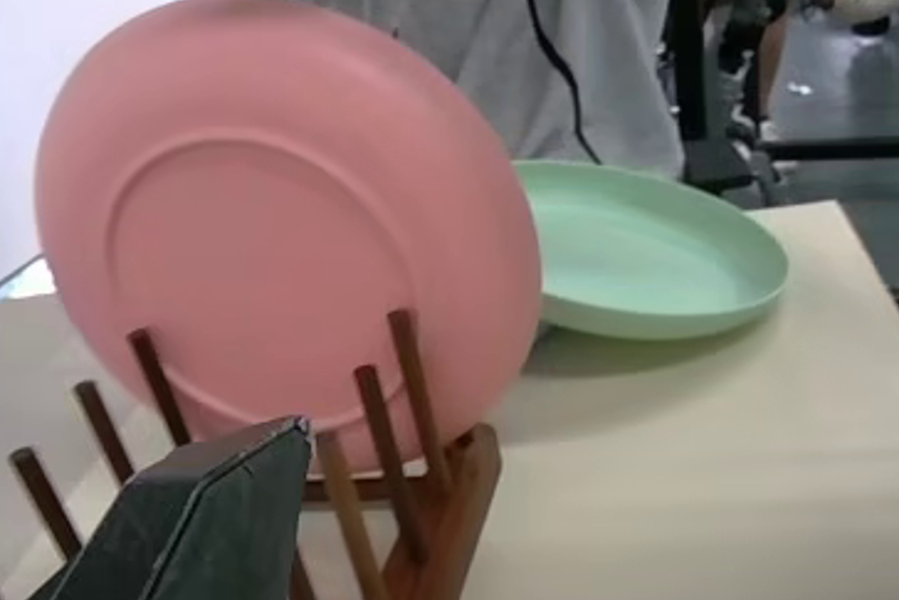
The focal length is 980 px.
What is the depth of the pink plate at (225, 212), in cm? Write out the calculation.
Real size ≈ 18.7 cm
Endpoints: (37, 172), (539, 280)
Apparent size = √((539 − 37)² + (280 − 172)²) = 513 px
Distance from the camera = focal length × real size ÷ apparent size = 980 × 18.7 ÷ 513 = 35.7 cm
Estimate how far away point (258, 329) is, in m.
0.372
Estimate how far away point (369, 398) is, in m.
0.369
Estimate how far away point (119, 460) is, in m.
0.361
